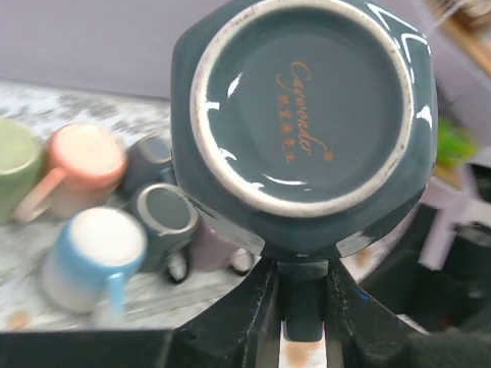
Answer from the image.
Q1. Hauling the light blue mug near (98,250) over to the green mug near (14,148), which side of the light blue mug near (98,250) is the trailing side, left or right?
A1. right

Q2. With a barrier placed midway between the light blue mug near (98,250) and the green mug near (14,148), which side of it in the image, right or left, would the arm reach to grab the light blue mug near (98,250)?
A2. right

